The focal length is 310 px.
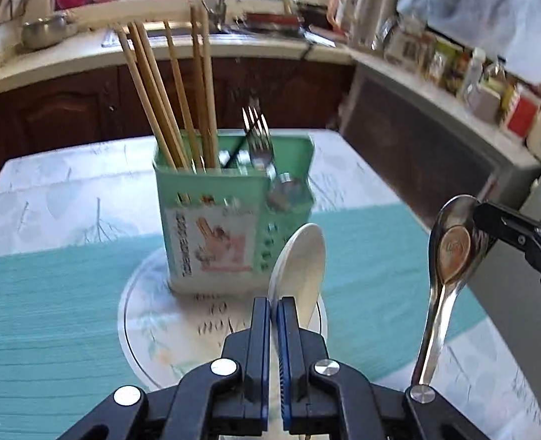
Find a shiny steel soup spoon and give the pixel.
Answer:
[449,261]

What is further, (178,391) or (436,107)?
(436,107)

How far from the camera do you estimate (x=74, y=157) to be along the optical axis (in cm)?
42.8

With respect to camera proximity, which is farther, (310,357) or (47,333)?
(47,333)

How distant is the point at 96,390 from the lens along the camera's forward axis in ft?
0.657

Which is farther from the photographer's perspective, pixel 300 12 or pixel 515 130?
pixel 300 12

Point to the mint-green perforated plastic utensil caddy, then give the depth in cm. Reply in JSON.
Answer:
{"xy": [234, 216], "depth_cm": 22.9}

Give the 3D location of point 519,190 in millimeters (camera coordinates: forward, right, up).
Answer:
(558, 598, 76)

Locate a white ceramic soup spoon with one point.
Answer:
[299,262]

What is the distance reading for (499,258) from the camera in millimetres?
587

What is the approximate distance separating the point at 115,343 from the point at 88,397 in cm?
5.9

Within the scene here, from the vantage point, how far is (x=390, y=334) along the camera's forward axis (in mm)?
291

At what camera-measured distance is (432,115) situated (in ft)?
2.243

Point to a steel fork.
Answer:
(257, 136)

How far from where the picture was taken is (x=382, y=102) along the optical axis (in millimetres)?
844

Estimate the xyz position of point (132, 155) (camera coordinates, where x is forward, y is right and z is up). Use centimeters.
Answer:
(45.1, -22.0, 10.5)

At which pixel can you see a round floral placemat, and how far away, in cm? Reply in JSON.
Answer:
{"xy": [149, 315], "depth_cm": 26.6}

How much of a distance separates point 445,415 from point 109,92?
0.841 meters

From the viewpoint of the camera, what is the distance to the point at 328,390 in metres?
0.070

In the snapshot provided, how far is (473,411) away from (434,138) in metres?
0.669

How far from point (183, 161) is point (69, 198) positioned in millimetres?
252

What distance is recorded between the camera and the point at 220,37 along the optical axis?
0.777 m
